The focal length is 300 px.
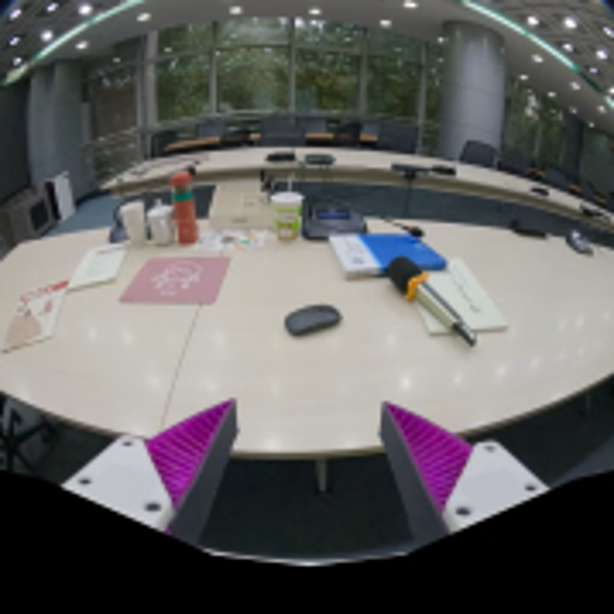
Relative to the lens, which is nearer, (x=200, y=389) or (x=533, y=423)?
(x=200, y=389)

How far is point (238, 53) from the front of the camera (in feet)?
12.047

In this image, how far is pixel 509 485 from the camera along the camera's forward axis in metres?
0.068

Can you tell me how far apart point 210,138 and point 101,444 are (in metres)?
3.867

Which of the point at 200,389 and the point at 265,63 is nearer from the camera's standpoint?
the point at 200,389

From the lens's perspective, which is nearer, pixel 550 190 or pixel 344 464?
pixel 344 464

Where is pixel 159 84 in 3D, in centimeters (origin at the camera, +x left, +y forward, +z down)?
(267.7, 372.6, -395.7)

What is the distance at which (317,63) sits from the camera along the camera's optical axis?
4.013 m

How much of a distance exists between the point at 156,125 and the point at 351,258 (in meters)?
5.383

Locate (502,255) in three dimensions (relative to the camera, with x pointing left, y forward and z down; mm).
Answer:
(-683, 876, -173)

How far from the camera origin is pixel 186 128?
4355 millimetres

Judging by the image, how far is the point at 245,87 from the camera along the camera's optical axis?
13.550 feet

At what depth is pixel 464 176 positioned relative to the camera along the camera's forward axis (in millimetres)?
1938

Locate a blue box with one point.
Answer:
(409, 255)

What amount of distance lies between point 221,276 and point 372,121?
513.7 centimetres

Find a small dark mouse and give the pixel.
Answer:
(313, 320)

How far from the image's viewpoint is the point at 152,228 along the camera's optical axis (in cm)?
81.7

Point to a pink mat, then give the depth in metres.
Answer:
(176,279), 0.712 metres

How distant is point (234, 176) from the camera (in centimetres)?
184.2

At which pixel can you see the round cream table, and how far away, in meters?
[269,375], 0.488 meters

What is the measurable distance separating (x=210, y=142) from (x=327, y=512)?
12.412 feet
